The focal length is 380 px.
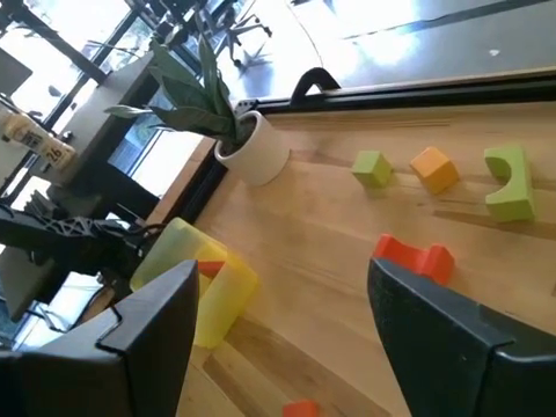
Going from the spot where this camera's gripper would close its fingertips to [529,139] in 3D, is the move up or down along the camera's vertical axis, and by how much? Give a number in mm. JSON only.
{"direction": "up", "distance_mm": 83}

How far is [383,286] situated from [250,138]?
0.480m

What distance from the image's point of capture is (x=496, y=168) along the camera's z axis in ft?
1.158

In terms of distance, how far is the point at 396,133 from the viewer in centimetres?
47.6

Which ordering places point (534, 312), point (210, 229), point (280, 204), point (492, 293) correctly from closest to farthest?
point (534, 312)
point (492, 293)
point (280, 204)
point (210, 229)

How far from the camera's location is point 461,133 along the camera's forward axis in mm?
415

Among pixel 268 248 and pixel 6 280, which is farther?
pixel 6 280

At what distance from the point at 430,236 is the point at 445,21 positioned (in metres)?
1.949

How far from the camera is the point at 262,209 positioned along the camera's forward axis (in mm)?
566

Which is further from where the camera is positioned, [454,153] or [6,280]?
[6,280]

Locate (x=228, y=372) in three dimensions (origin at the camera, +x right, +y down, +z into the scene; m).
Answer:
(-0.058, 0.190, 0.431)

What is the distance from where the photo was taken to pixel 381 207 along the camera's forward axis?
42.8cm

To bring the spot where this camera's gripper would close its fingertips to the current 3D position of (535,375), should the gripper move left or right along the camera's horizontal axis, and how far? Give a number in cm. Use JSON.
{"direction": "right", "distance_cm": 3.3}

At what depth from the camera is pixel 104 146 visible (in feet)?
3.013

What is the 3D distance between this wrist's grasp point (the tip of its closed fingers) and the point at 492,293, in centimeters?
26.7

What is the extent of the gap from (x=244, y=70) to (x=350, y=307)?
313.7 cm

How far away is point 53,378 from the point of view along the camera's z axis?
0.130ft

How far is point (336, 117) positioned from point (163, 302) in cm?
53.3

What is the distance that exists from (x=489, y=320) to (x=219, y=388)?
0.416 m

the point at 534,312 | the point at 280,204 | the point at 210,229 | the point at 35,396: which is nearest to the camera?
the point at 35,396

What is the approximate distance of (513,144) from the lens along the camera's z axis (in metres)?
0.372

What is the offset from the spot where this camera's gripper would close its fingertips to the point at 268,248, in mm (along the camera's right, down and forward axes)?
(-17, 35, 400)

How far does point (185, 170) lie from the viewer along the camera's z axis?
785 mm

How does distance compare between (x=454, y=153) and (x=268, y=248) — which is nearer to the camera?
(x=454, y=153)

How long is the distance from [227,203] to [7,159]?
2.684 meters

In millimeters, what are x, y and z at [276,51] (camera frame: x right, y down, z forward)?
(-19, -1255, 3010)

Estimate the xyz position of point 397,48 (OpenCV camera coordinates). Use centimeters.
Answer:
(63.7, -85.8, 205.5)
